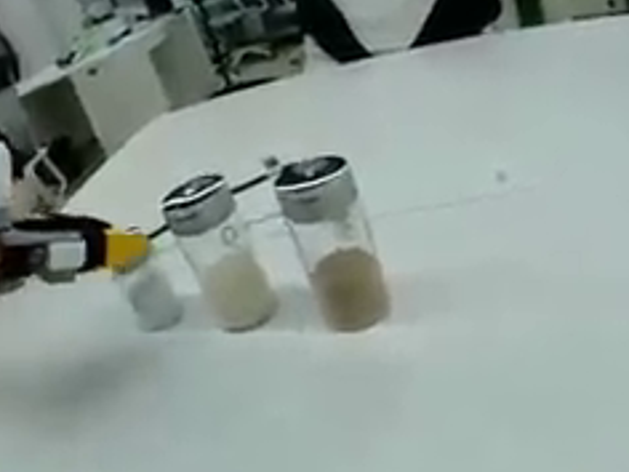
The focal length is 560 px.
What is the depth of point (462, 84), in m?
0.790
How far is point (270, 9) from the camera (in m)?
4.359
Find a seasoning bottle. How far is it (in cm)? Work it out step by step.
Pixel: (318, 185)
Opposite edges: (300, 255), (368, 232)
Apparent size = sqrt((368 - 300)**2 + (255 - 232)**2) = 72 px
Actual size ~ 5.1 cm
Depth = focal length * actual size / apparent size = 560 * 5.1 / 72 = 39.7 cm
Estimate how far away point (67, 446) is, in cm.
41.0
